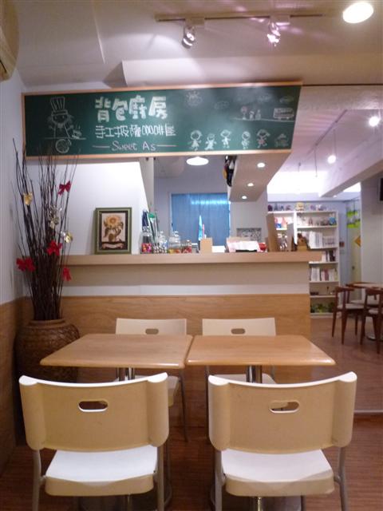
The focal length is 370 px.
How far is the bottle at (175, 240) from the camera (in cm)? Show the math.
Endpoints: (174, 231), (174, 253)
Real size ≈ 15.7 cm
Size in pixels = 253 − 231 = 22 px
Distance = focal length × real size / size in pixels = 370 × 15.7 / 22 = 264.0 cm
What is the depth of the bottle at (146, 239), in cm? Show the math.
Endpoints: (146, 226), (146, 253)
Real size ≈ 18.5 cm
Size in pixels = 253 − 226 = 27 px
Distance = focal length × real size / size in pixels = 370 × 18.5 / 27 = 253.5 cm
